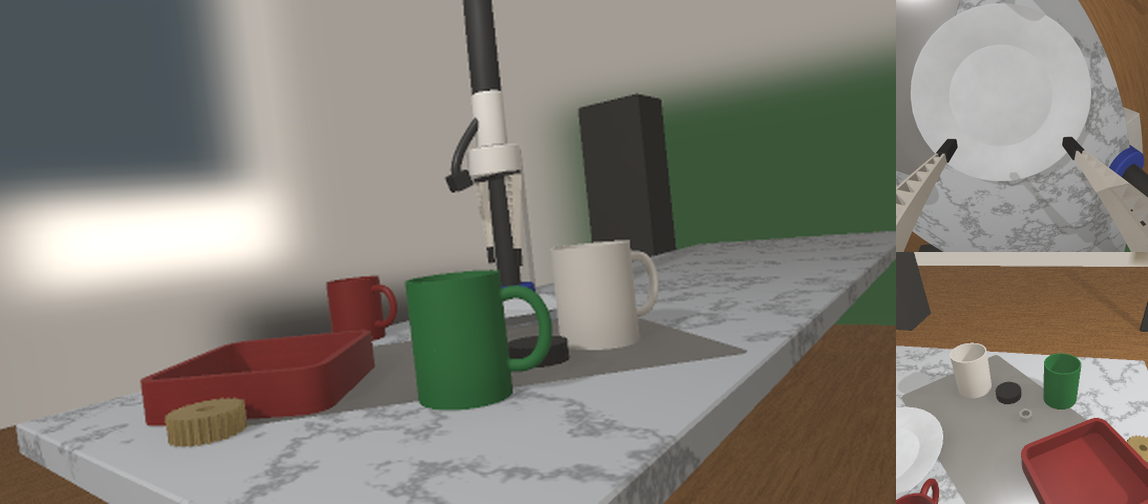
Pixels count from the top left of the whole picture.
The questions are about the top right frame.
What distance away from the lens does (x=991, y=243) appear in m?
0.287

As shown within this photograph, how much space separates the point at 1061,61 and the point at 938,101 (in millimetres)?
154

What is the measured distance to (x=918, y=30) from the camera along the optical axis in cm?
13.7

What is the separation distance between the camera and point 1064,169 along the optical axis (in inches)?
9.14

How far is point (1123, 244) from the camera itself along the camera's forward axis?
46.6cm

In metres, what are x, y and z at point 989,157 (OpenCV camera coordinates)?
(-0.042, 0.042, 0.196)

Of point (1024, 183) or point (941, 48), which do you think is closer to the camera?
point (941, 48)

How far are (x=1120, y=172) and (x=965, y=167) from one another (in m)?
0.259

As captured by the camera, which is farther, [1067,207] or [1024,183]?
[1067,207]

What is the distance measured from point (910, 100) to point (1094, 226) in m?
0.486

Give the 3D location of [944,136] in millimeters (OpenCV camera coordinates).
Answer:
(-98, 14, 176)

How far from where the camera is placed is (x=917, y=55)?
148mm

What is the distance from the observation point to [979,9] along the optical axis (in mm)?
128

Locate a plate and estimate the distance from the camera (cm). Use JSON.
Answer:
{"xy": [1001, 90], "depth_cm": 17.6}

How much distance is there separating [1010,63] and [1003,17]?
0.055 meters

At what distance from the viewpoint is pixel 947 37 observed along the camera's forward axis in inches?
5.35

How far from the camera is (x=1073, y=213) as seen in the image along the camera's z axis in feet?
0.914

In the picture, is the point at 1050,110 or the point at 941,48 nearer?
the point at 941,48
